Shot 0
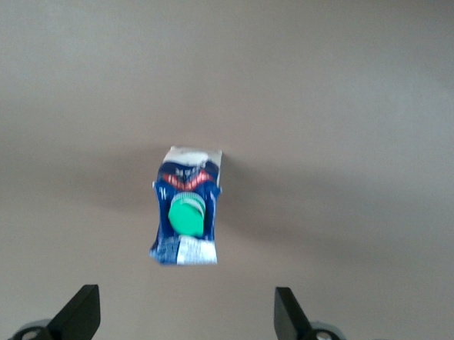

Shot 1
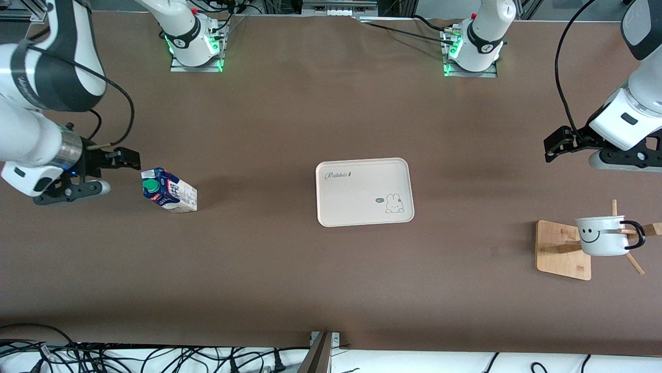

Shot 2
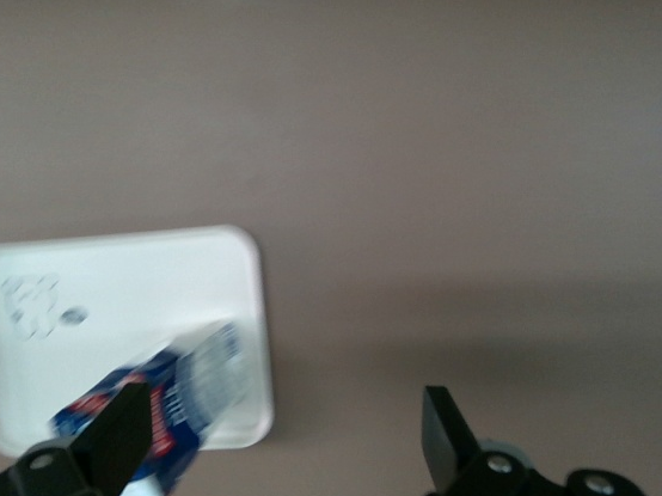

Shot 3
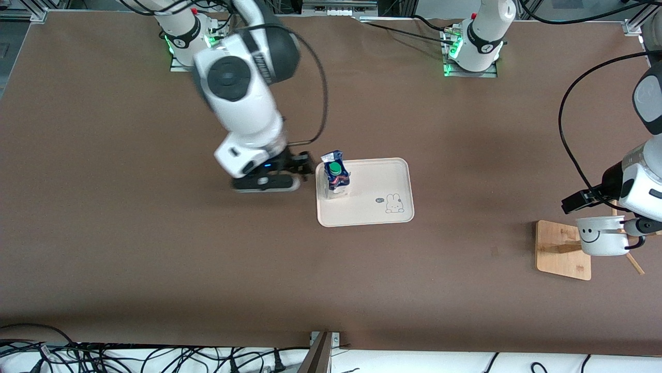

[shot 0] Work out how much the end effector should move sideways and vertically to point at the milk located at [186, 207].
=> left by 0.7 cm, up by 3.2 cm
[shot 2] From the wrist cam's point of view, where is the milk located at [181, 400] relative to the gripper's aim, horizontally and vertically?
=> left by 8.4 cm, down by 7.5 cm
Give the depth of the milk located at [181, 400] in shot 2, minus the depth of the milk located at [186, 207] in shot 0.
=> 6.9 cm
